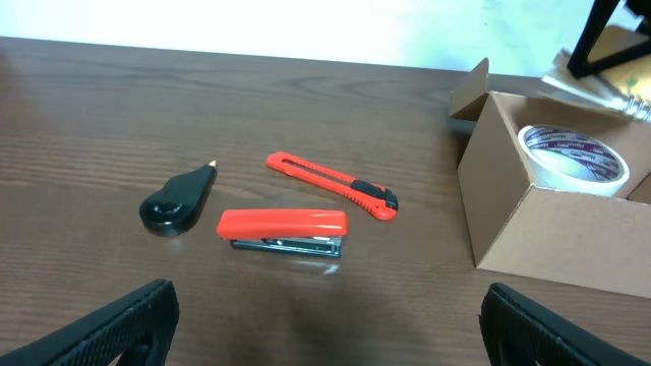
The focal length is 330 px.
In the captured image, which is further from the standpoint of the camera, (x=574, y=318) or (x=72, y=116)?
(x=72, y=116)

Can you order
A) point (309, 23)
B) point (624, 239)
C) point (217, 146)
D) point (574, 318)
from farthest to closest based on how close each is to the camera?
point (309, 23) > point (217, 146) > point (574, 318) > point (624, 239)

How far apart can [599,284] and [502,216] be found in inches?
4.40

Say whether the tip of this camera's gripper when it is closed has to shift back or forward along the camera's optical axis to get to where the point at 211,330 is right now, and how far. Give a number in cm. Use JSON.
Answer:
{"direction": "forward", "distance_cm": 13.1}

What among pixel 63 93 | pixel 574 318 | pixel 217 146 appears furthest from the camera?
pixel 63 93

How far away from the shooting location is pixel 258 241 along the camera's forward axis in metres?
0.27

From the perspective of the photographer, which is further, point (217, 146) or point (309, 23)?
point (309, 23)

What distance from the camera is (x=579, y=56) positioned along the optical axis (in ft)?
0.81

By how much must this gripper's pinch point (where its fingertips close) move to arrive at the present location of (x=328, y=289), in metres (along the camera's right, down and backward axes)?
(0.001, 0.048, -0.161)

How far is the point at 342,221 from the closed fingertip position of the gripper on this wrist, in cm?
16.1

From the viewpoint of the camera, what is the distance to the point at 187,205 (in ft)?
0.94

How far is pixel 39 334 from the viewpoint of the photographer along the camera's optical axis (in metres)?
0.22

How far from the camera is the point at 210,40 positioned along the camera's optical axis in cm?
57.0

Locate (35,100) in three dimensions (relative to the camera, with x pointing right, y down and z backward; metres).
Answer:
(-0.381, -0.109, -0.424)

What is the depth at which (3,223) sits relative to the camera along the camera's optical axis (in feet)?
0.92

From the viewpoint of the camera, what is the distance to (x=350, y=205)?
1.064 feet

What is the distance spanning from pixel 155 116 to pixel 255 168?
0.552ft

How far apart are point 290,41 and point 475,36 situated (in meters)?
0.32

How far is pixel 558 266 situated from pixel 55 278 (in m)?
0.39

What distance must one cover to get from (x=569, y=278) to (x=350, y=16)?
18.74 inches

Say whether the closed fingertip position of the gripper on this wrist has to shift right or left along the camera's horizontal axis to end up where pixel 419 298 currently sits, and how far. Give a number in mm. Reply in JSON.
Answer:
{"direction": "right", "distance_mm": 72}

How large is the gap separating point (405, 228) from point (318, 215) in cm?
9.5

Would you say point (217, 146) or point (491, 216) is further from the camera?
point (217, 146)

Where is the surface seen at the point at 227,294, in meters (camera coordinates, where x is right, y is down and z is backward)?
(-0.076, 0.083, -0.248)

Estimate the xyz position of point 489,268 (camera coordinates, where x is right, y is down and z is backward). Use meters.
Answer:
(0.135, 0.071, -0.276)

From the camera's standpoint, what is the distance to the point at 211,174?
33.0 cm

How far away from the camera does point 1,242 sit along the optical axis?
0.27 meters
